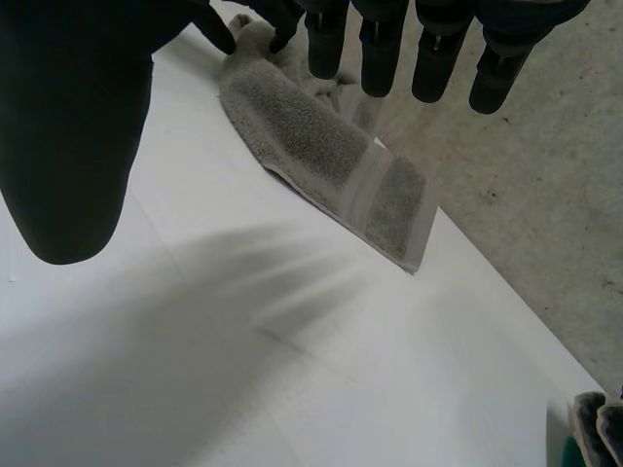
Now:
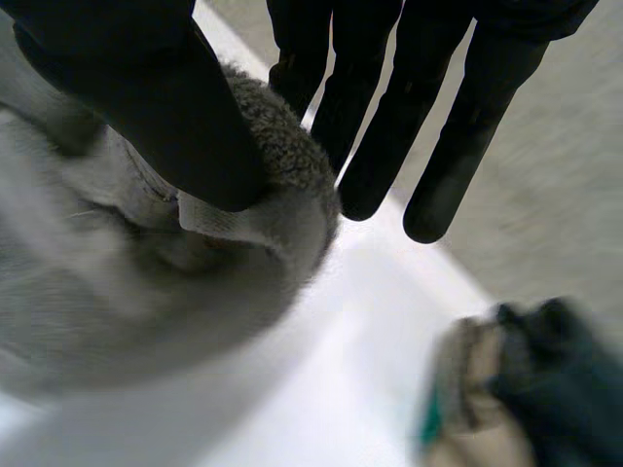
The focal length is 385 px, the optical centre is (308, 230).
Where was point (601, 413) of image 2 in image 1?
out of view
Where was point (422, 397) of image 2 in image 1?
out of view
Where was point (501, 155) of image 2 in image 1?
[605, 202]
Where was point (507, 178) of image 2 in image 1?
[611, 228]
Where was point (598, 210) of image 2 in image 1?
out of view
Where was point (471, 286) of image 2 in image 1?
[561, 350]
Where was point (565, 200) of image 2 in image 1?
out of view
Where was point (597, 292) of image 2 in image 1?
out of view
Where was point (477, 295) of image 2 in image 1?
[569, 362]
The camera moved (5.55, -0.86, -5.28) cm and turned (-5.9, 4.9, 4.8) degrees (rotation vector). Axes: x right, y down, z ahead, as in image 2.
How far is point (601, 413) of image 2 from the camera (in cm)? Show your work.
Match in image 1: out of view, so can't triangulate
Depth ≈ 24.3 cm
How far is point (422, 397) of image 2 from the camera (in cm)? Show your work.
Match in image 1: out of view, so can't triangulate
Depth ≈ 37.4 cm
